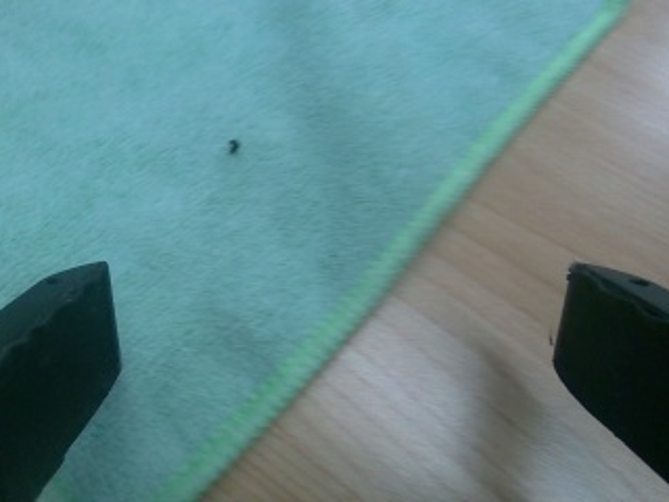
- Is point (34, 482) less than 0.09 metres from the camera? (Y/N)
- Y
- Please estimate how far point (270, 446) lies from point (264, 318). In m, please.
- about 0.031 metres
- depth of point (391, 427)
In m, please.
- about 0.107 metres
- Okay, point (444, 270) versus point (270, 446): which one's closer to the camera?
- point (270, 446)
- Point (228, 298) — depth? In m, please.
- about 0.119 metres
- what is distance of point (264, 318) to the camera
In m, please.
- about 0.117 metres
